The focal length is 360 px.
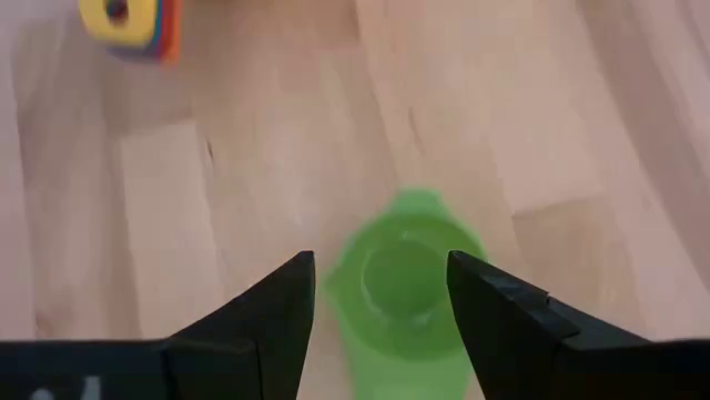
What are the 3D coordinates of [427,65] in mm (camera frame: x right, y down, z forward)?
(38, -69, 178)

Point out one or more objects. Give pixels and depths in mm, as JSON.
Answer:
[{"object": "green cup", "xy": [405, 283], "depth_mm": 147}]

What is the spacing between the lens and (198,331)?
60mm

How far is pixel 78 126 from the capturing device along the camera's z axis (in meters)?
0.18

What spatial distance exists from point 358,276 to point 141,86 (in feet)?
0.48

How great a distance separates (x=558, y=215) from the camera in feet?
0.54

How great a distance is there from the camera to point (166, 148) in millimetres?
176

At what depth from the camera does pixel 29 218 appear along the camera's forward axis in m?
0.17

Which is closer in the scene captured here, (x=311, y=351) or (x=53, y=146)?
(x=311, y=351)

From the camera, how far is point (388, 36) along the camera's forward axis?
182 mm

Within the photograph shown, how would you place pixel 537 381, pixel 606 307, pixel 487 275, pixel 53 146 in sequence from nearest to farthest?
1. pixel 537 381
2. pixel 487 275
3. pixel 606 307
4. pixel 53 146

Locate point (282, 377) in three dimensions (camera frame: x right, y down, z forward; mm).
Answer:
(-14, 35, 73)

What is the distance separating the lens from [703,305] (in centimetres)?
15.6

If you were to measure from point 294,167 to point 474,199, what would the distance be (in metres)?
0.09

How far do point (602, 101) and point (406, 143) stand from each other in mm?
98

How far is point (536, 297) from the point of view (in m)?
0.07

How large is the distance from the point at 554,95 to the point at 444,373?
0.456ft
